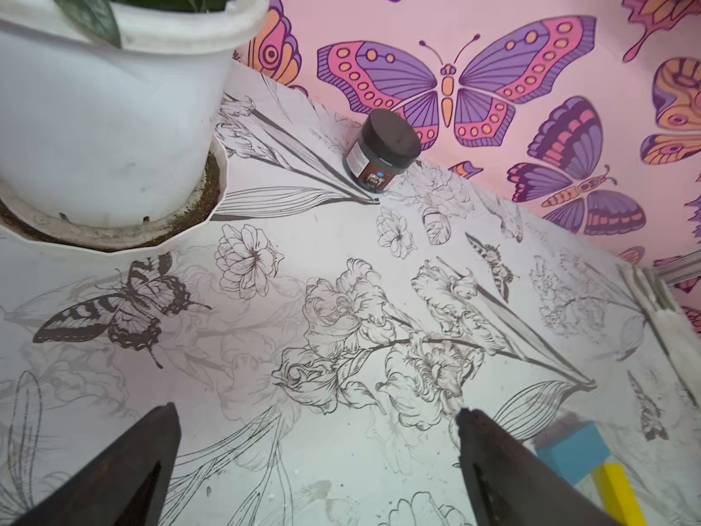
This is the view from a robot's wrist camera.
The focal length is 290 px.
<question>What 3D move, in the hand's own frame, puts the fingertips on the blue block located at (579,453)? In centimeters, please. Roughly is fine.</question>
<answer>Go 24 cm to the right, 19 cm down and 11 cm forward.</answer>
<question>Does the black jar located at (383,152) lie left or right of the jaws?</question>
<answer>Hmm, right.</answer>
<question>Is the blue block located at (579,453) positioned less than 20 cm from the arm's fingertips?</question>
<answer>No.</answer>
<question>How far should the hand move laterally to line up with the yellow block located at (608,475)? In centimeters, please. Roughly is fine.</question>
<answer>Best guess: 27 cm to the right.</answer>
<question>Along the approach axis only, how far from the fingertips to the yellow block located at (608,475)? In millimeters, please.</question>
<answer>It's 99 mm.</answer>
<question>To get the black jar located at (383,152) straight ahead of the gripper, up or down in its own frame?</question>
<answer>For pointing at the black jar located at (383,152), the required vertical shift in the end effector's frame is up.</answer>
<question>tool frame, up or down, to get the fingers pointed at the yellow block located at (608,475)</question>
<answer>Move down.</answer>
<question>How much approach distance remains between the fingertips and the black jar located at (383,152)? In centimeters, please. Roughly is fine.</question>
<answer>Close to 26 cm.</answer>
